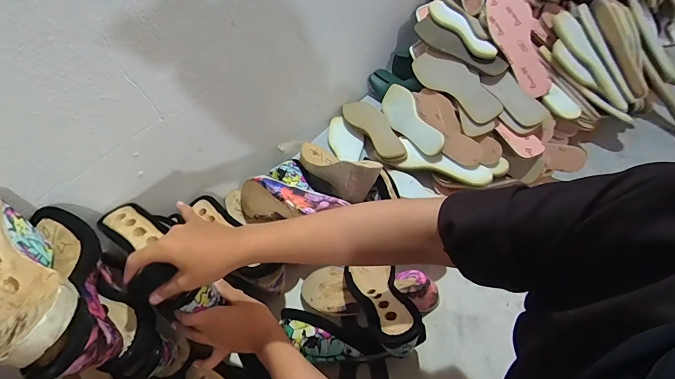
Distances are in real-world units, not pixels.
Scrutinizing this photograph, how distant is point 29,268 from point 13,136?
0.16m

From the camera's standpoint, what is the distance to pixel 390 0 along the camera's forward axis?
2.831 ft

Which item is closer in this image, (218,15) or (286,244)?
(286,244)

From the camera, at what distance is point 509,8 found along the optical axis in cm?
70.0

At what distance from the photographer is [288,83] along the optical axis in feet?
2.32

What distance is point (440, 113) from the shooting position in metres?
0.74

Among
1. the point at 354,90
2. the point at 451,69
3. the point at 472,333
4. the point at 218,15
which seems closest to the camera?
the point at 218,15

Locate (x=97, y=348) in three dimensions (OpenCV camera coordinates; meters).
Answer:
(-0.239, 0.159, 0.350)

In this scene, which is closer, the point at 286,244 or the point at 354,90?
the point at 286,244

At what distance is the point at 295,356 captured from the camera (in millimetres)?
425

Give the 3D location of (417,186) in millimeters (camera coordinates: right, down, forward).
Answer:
(166, -5, 726)

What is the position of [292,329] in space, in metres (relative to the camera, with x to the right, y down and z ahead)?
(-0.071, 0.223, 0.557)

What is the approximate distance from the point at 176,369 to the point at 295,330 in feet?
0.57

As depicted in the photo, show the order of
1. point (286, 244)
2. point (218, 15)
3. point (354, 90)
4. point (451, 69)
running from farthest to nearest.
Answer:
point (354, 90) > point (451, 69) > point (218, 15) > point (286, 244)

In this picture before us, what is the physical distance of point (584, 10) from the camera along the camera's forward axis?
738 millimetres

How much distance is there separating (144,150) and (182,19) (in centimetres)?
20.1

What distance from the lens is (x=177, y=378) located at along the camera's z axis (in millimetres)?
485

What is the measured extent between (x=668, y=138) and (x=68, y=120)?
3.555 ft

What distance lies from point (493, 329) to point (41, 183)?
0.68 meters

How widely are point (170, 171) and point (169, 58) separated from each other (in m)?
0.20

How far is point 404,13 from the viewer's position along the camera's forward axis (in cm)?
89.2

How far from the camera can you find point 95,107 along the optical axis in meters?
0.46

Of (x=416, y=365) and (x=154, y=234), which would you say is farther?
(x=416, y=365)
